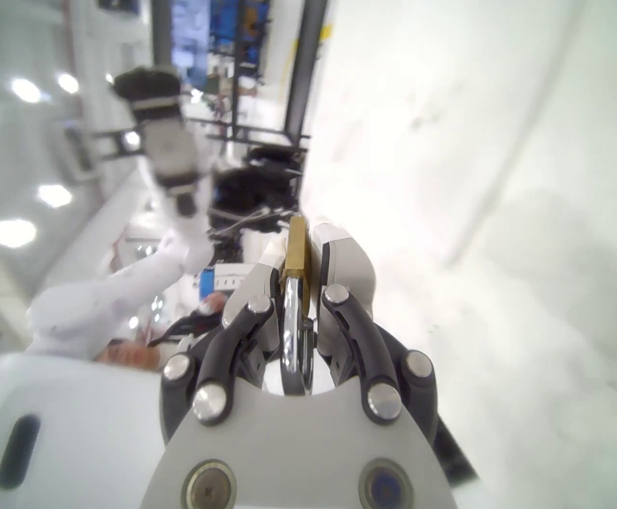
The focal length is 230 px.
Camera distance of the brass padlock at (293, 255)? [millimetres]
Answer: Roughly 98 millimetres.
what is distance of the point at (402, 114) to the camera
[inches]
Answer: Roughly 10.4 inches.
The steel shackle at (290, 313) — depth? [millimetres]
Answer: Roughly 88 millimetres.
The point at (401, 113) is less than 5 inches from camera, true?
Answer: No.
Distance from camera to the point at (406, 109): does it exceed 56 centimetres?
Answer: No.
